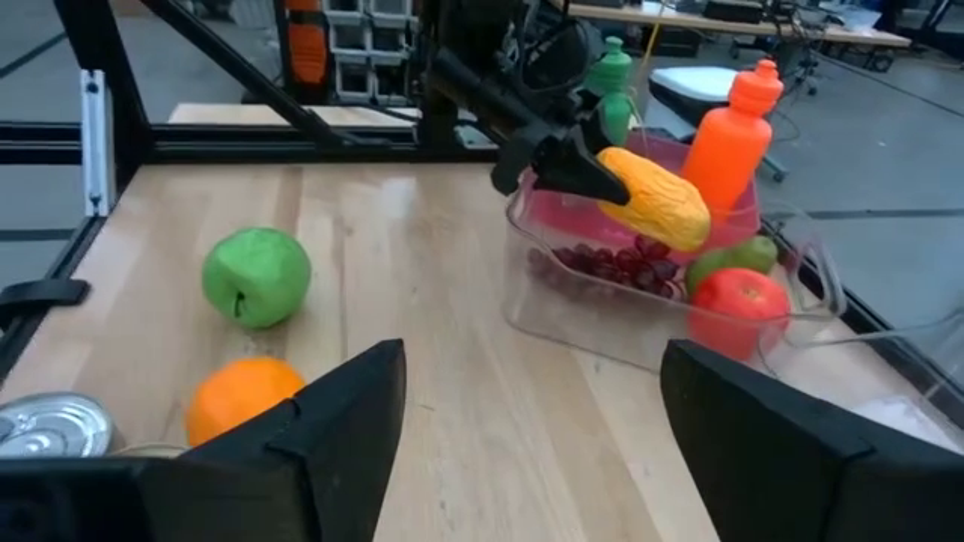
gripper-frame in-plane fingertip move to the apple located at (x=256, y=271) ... 18.3 cm to the left, 7.0 cm down.
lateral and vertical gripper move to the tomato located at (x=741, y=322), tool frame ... 17.7 cm to the right, 10.3 cm down.
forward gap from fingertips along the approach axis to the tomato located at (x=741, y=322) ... 22.0 cm.
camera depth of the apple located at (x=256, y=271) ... 35.9 cm.
